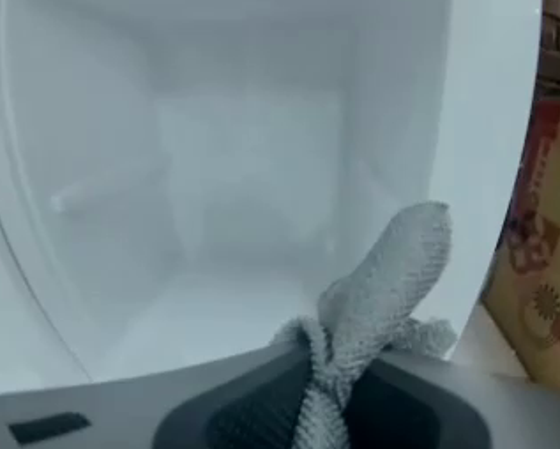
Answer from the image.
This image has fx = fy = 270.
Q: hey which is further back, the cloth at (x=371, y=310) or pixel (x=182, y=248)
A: Pixel (x=182, y=248).
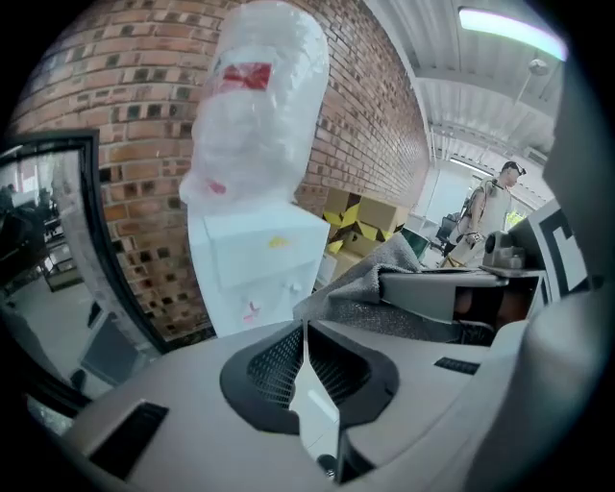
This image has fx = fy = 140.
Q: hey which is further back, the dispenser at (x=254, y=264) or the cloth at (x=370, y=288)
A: The dispenser.
